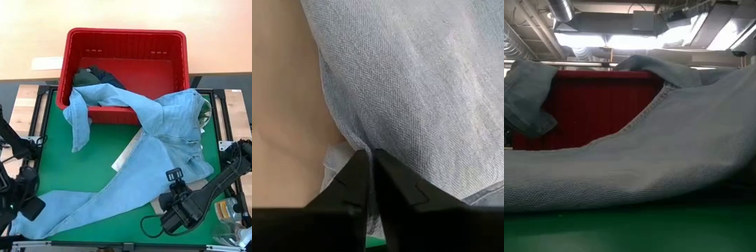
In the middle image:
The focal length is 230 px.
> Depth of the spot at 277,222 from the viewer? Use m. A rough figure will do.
Roughly 0.03 m.
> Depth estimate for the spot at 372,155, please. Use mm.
Roughly 112 mm.
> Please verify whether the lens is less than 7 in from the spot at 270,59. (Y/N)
Y.
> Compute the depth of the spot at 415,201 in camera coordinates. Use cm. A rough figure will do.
Roughly 6 cm.
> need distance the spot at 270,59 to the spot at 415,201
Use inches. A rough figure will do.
Roughly 5 in.
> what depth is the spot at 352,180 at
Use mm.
Roughly 73 mm.
